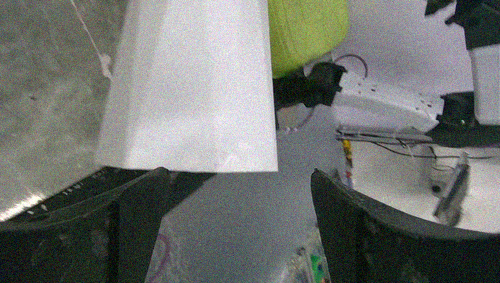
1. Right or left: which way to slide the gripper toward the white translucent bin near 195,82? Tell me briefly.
Going by the photo, left.
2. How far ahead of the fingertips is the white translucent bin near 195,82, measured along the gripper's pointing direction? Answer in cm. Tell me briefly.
11.5 cm.
